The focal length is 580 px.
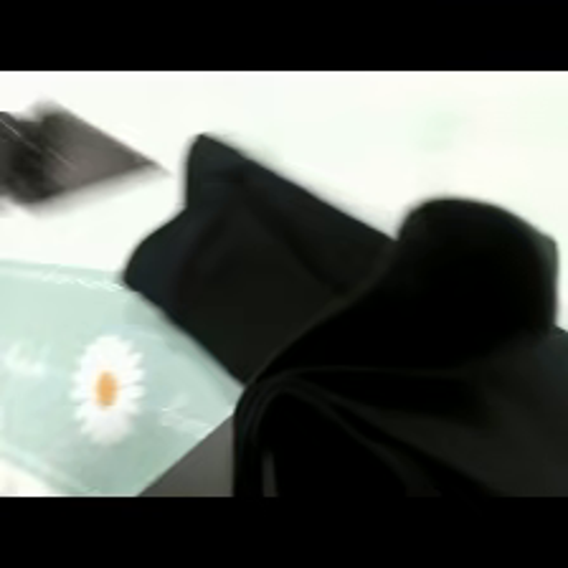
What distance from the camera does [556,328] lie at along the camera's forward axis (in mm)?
376

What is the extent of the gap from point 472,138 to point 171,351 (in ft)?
1.075

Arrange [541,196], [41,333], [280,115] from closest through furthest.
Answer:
[541,196] → [280,115] → [41,333]

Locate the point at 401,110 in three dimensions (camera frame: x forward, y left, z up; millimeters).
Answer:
(442, -118, 156)

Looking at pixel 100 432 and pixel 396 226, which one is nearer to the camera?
pixel 396 226

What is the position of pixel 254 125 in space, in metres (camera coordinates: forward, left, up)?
(0.536, -0.008, 0.176)

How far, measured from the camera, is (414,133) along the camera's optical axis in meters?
0.434

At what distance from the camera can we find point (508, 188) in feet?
1.276

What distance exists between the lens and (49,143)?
29.06 inches

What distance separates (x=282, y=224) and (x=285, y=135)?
0.080 m

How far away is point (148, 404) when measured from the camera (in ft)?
1.929

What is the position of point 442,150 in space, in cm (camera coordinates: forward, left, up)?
(41.9, -14.1, 11.9)

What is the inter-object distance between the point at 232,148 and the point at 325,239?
140 mm

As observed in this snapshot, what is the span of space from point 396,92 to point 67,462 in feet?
1.662

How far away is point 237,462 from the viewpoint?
0.162m

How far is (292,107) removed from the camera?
0.511 m

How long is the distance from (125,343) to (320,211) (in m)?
0.260

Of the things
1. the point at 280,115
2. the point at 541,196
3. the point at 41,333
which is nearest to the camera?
the point at 541,196

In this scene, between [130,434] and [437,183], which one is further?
[130,434]

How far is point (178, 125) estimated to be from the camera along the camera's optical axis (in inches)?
23.61

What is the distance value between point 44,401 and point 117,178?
27.7 cm

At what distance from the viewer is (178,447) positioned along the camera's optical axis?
557mm
